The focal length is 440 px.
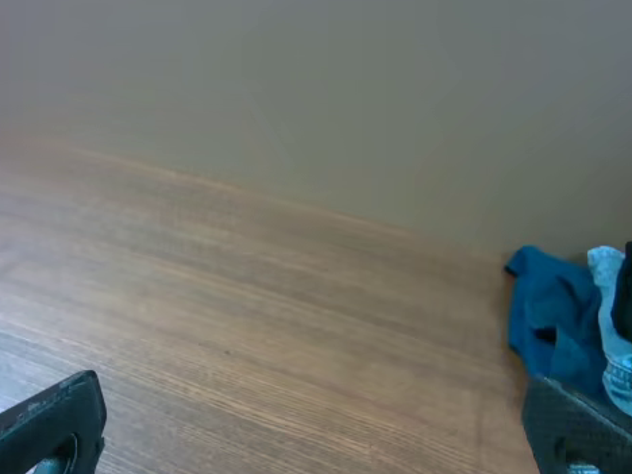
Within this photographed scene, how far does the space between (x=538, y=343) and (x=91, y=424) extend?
0.40m

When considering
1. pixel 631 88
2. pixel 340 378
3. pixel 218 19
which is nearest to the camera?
pixel 340 378

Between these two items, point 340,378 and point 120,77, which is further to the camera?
point 120,77

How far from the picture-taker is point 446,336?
424mm

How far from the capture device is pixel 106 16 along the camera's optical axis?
61.1cm

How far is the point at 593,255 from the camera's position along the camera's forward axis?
0.53 meters

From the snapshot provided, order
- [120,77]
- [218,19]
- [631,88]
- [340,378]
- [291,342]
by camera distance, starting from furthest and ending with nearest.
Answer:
[120,77] → [218,19] → [631,88] → [291,342] → [340,378]

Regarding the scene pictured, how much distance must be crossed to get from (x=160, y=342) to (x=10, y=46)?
0.60 meters

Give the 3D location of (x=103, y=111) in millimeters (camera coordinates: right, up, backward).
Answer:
(-329, 194, -680)

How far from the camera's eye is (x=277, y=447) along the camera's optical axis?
0.29 metres

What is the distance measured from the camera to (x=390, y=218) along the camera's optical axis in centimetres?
62.9

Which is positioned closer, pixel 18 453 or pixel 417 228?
pixel 18 453

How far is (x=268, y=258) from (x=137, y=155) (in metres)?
0.34

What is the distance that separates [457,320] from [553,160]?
0.25m

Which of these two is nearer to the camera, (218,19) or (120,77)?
(218,19)

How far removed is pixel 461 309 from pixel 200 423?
0.962 ft

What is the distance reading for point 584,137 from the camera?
1.689 feet

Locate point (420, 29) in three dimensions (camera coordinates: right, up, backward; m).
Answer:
(0.124, 0.246, -0.512)

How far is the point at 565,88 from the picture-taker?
497mm

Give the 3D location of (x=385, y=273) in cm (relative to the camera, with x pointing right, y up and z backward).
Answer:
(8.2, -4.3, -51.4)

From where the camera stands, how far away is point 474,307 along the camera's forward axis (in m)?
0.48

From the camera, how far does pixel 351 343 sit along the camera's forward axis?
395 mm

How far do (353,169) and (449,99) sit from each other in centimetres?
15.5
